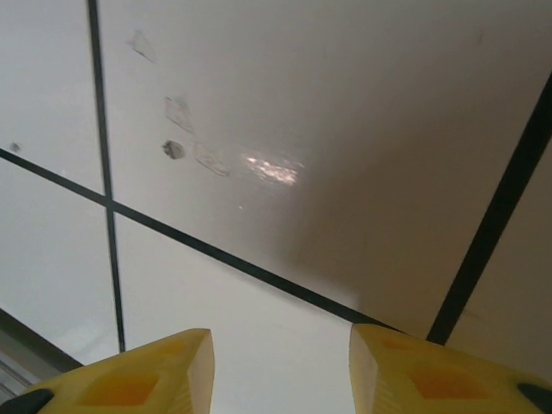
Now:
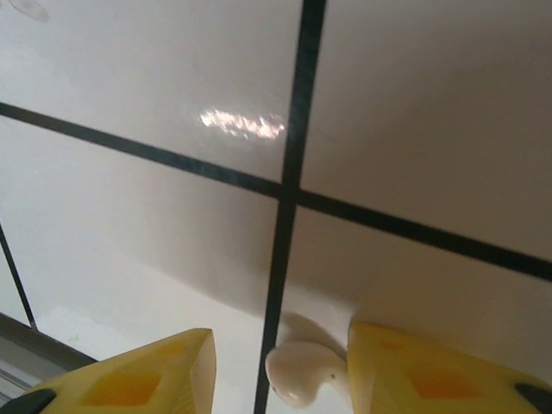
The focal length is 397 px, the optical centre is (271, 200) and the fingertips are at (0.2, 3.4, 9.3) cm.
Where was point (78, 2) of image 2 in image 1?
[262, 171]
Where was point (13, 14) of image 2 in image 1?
[195, 165]
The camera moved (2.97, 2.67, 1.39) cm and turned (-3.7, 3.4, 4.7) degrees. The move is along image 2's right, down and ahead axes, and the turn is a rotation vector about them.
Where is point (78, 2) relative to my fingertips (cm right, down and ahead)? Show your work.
In image 1: (262, 171)
Lens distortion: small
Without the rotation = (262, 171) rotated by (3.7, -3.4, -4.7) degrees = (235, 147)
Disparity in x = 235 - 78 = 157 px
Pixels from centre = 235 - 271 = -36 px
Depth = (focal length × move right - pixels from centre × move ahead) / disparity = (397 × 2.97 - (-36) × 1.39) / 157 = (1179.09 - (-50.04)) / 157 = 1229.13 / 157 = 7.8 cm
Right of the camera = (x - centre x) × depth / focal length = (78 - 271) × 7.8 / 397 = -3.8 cm
Down from the camera = (y - centre y) × depth / focal length = (2 - 200) × 7.8 / 397 = -3.9 cm
Offset = (right, down, depth) - fingertips = (-3.8, -3.9, 7.8) - (0.2, 3.4, 9.3) = (-4.0, -7.3, -1.5) cm
Would the fingertips close on that exact spot? no
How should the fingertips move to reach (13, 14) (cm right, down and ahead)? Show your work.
In image 1: (195, 165)
Lens distortion: small
Without the rotation = (195, 165) rotated by (3.7, -3.4, -4.7) degrees = (166, 146)
Disparity in x = 166 - 13 = 153 px
Pixels from centre = 166 - 271 = -105 px
Depth = (focal length × move right - pixels from centre × move ahead) / disparity = (397 × 2.97 - (-105) × 1.39) / 153 = (1179.09 - (-145.95)) / 153 = 1325.04 / 153 = 8.7 cm
Right of the camera = (x - centre x) × depth / focal length = (13 - 271) × 8.7 / 397 = -5.7 cm
Down from the camera = (y - centre y) × depth / focal length = (14 - 200) × 8.7 / 397 = -4.1 cm
Offset = (right, down, depth) - fingertips = (-5.7, -4.1, 8.7) - (0.2, 3.4, 9.3) = (-5.9, -7.5, -0.6) cm
Would the fingertips close on that exact spot? no
